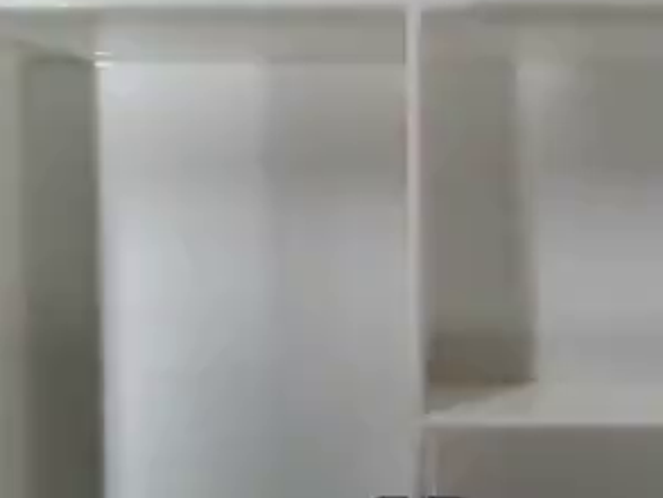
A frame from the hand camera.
Tell me if the white partition @ x=648, y=207 is nearer to the camera than 0.4 metres. Reply YES or NO.
YES
How far are the white partition @ x=648, y=207 and the spot at pixel x=123, y=157 from each other? Roughly is fine.
0.10 metres
camera to the spot at pixel x=643, y=336 distance pls
Roughly is fine.
0.17 metres
I want to know how far the spot at pixel x=96, y=130 is from the spot at pixel x=580, y=372. Roughly is fine.
0.11 metres
The spot at pixel x=465, y=311 — depth? Roughly is fine.
0.17 metres
How far back from the lens is the spot at pixel x=123, y=157? Roughly is fine.
0.18 metres
